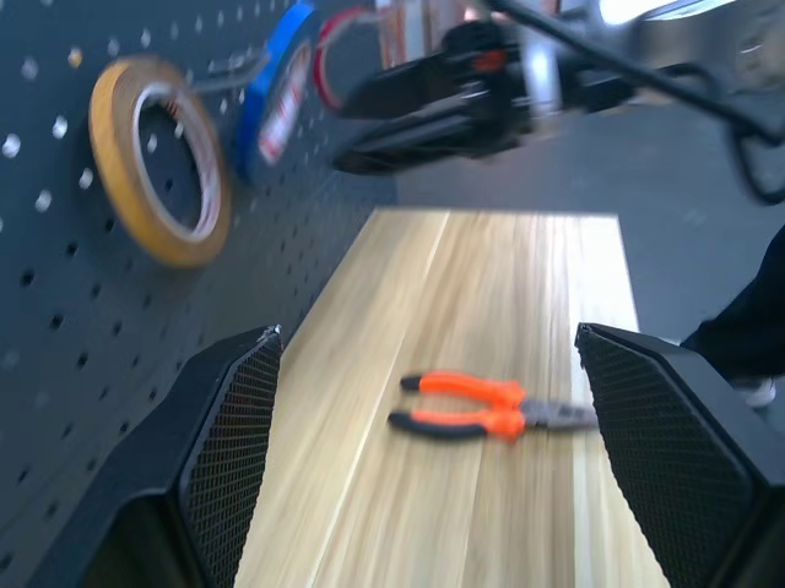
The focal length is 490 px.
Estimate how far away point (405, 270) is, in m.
0.479
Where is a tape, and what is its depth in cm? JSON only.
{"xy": [135, 85], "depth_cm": 20.2}
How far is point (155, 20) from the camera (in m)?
0.235
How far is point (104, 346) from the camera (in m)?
0.226
